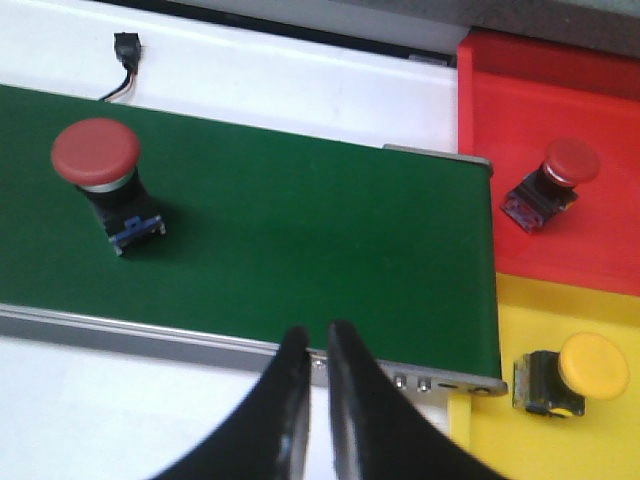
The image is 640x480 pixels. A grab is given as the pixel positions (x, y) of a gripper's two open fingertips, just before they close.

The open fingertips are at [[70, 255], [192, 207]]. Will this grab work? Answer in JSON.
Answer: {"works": false, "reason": "slips"}

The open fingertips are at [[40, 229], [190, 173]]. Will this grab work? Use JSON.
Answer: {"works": true}

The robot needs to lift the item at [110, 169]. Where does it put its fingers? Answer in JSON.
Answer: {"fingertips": [[51, 207], [169, 163]]}

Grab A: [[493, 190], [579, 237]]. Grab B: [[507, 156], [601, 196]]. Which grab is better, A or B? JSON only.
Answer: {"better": "B", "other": "misses"}

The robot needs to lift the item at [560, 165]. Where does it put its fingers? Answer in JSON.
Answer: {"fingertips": [[520, 157], [586, 206]]}

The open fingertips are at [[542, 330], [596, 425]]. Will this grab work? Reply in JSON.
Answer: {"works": true}

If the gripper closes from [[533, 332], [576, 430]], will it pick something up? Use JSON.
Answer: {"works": true}

